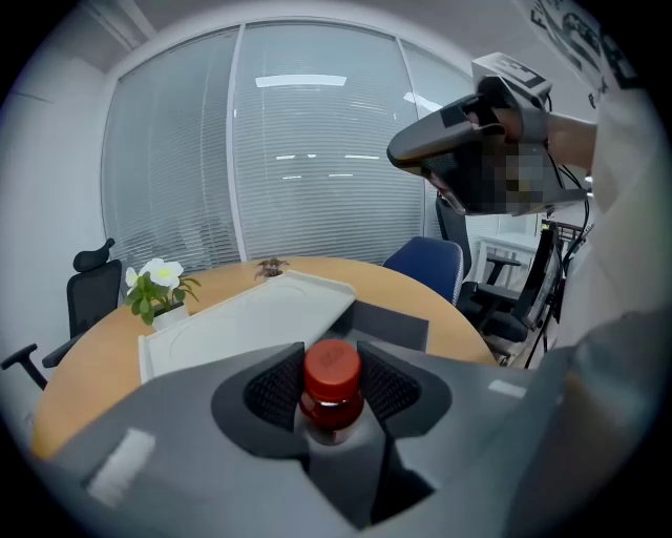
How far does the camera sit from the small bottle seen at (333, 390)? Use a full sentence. From where the picture was taken, the small bottle seen at (333, 390) is about 7 centimeters away.
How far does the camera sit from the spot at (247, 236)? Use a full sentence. From where the picture was taken, the spot at (247, 236) is about 74 centimeters away.
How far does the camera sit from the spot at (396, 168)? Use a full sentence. From where the picture was taken, the spot at (396, 168) is about 80 centimeters away.
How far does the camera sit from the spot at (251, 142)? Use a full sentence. From where the picture was taken, the spot at (251, 142) is about 60 centimeters away.
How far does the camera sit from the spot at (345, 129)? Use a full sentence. From where the picture was taken, the spot at (345, 129) is about 68 centimeters away.
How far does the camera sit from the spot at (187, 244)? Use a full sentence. From where the picture was taken, the spot at (187, 244) is about 67 centimeters away.
